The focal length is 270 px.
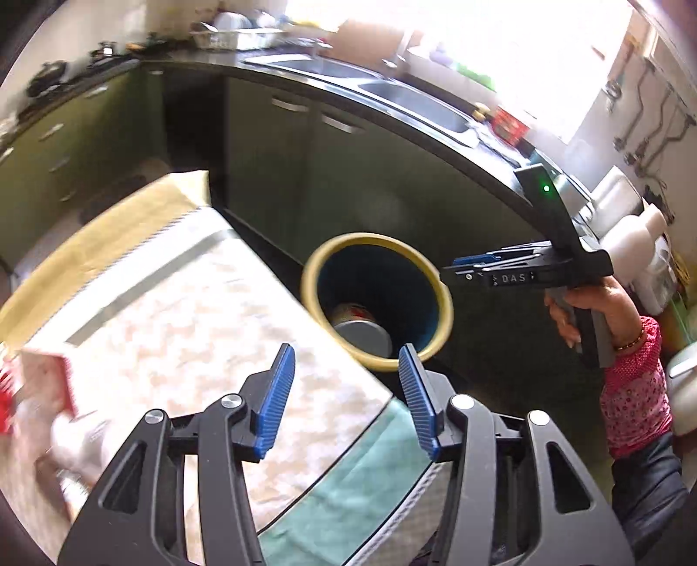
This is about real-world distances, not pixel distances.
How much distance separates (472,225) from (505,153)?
25.7cm

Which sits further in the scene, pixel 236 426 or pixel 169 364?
pixel 169 364

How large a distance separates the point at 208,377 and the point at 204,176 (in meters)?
0.328

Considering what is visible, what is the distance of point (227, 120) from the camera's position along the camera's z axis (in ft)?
2.501

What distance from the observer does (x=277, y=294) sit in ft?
0.951

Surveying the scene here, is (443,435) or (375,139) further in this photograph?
(375,139)

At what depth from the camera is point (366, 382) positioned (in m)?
0.258

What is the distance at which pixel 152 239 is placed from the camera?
27.5cm

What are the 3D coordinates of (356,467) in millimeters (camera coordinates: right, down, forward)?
(9, 167, 206)

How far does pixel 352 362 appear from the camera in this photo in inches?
10.70

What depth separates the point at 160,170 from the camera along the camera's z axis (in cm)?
128.9

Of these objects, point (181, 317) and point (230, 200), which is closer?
point (181, 317)

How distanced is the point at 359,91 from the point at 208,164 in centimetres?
78.7

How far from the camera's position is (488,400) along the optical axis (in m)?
0.964

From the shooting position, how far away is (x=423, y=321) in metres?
0.433

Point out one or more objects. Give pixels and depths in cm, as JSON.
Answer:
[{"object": "bin", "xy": [377, 301], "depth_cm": 53.3}, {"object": "table", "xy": [183, 314], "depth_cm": 24.4}]

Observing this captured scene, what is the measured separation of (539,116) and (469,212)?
0.631 metres

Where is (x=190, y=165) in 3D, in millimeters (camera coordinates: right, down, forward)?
(-787, -606, 1094)
